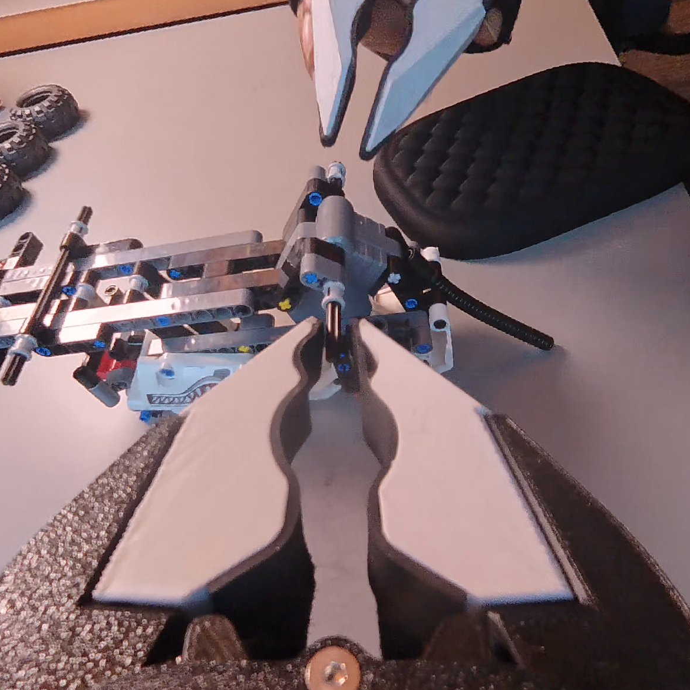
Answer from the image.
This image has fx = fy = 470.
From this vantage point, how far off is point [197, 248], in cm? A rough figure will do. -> Approximately 20 centimetres.
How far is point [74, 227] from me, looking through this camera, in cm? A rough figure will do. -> The camera is 21 centimetres from point [74, 227].
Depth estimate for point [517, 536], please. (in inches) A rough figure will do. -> Estimated at 3 inches.
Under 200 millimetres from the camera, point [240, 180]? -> No
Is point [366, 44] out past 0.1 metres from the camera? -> Yes
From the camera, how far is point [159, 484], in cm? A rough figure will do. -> 8 centimetres from the camera.
